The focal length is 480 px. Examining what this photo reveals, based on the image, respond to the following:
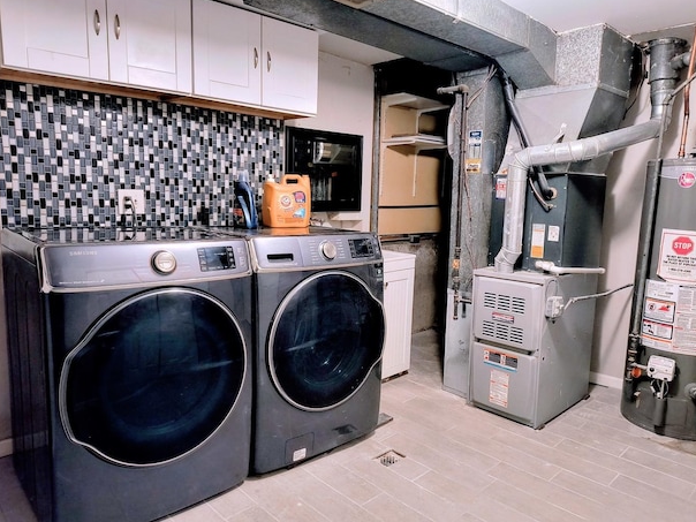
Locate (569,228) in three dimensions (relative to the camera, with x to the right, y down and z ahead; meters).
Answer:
(1.23, -0.18, 2.63)

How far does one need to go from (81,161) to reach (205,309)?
3.64 ft

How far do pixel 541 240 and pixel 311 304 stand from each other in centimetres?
141

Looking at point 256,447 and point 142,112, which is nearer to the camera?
point 256,447

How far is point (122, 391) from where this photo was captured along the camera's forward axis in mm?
1624

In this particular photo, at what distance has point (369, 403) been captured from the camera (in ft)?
7.87

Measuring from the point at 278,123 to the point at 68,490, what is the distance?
89.1 inches

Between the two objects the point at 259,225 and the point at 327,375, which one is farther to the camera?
the point at 259,225

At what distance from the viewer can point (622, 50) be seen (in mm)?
2740

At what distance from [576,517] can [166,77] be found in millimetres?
2585

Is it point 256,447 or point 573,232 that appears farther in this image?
point 573,232

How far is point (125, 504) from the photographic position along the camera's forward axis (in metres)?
1.69

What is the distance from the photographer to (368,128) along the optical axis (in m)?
3.70

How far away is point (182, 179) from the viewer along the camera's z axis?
264 cm

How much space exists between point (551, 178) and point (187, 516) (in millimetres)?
2410

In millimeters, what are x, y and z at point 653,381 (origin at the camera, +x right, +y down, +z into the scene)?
(1671, 661, 2592)

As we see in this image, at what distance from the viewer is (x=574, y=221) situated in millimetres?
2656

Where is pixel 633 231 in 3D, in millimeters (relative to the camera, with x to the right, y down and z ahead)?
(1884, -198, 3141)

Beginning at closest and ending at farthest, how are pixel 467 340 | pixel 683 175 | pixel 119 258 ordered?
1. pixel 119 258
2. pixel 683 175
3. pixel 467 340

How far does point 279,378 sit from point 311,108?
161cm

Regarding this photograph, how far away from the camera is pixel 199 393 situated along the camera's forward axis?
1.82m

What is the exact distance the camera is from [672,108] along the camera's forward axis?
2797 mm

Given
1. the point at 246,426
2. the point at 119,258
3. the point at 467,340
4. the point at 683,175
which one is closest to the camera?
the point at 119,258
